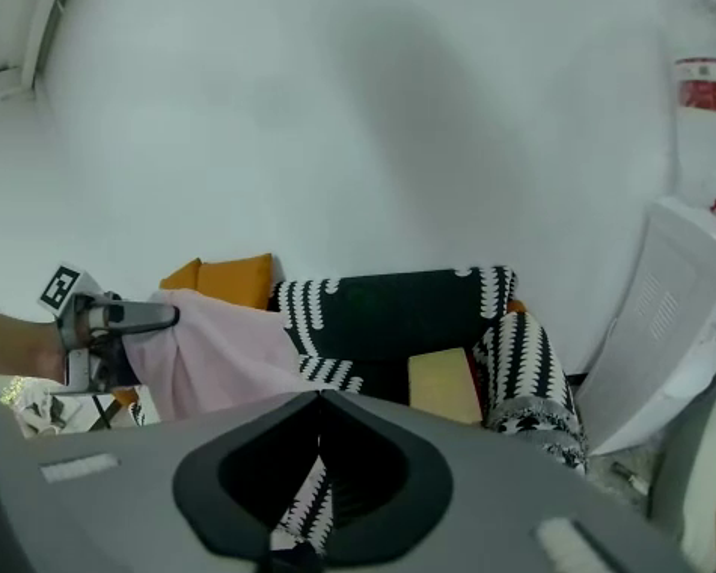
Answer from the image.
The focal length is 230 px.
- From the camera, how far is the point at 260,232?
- approx. 78.3 cm
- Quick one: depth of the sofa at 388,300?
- approx. 77.0 cm
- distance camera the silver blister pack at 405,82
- no silver blister pack in this image
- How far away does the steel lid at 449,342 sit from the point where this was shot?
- not in the image
